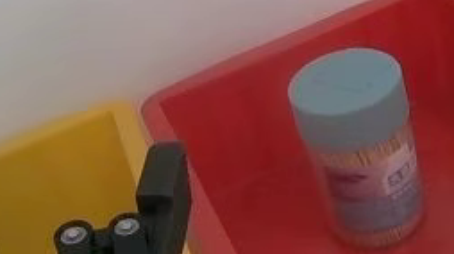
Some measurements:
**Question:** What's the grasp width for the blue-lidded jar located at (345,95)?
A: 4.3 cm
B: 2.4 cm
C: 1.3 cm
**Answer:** A

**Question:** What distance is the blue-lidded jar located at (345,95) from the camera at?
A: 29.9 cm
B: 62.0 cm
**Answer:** A

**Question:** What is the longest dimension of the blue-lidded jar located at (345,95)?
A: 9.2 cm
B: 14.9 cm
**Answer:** A

